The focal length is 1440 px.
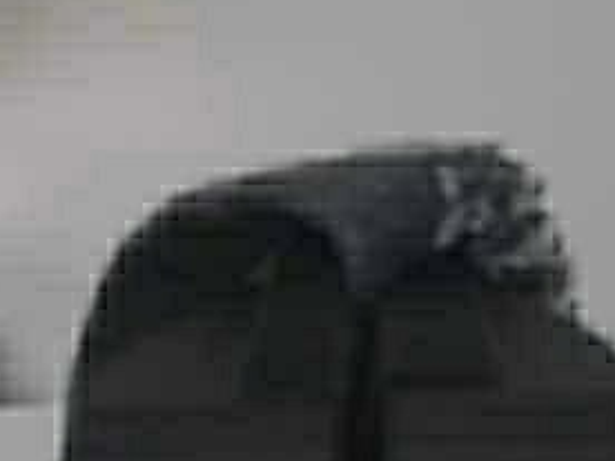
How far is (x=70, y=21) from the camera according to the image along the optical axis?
1843 millimetres

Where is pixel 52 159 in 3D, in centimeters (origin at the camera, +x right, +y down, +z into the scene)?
(-33.8, -9.6, 193.9)

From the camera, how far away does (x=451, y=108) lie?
41.13 inches

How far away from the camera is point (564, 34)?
0.91 m

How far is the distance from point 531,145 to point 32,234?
4.010 feet

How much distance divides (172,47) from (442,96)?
54.9 cm

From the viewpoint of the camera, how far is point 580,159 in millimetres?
907

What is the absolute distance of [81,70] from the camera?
1813 millimetres

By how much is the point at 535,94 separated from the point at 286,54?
15.40 inches

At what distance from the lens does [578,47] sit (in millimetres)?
901

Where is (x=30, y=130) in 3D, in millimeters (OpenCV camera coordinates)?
(-383, -140, 2019)

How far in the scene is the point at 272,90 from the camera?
1.32 metres

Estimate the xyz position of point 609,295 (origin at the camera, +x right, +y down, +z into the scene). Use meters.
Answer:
(0.187, 0.041, 0.883)

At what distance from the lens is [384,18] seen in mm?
1128

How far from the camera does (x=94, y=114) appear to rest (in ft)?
5.83
